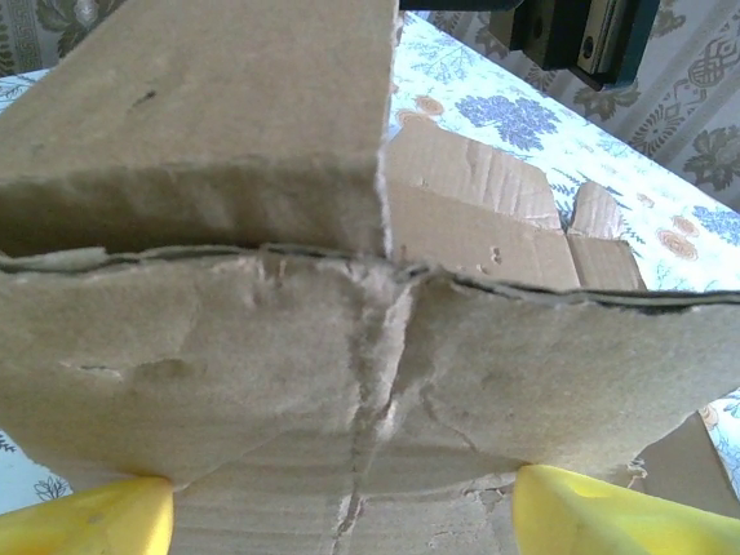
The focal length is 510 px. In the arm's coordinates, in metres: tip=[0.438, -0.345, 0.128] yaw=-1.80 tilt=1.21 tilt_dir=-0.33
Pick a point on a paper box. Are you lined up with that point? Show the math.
Paper box: at (331, 345)
Spot straight below the gripper: (340, 494)
Error right in the image ~ -0.013 m
Error up in the image ~ 0.001 m
Image right, in the arm's axes = (cos(yaw), sin(yaw)) = (cos(-1.80), sin(-1.80)) = (-0.227, -0.974)
Image up, in the arm's axes = (-sin(yaw), cos(yaw)) = (0.974, -0.227)
Move = error right * image right + error up * image up = -0.013 * (-0.227, -0.974) + 0.001 * (0.974, -0.227) = (0.004, 0.012) m
New position = tip + move = (0.438, -0.345) + (0.004, 0.012) = (0.442, -0.333) m
Distance to move = sqrt(0.004**2 + 0.012**2) = 0.013 m
Lined up (within 0.02 m)? 0.013 < 0.02, so yes
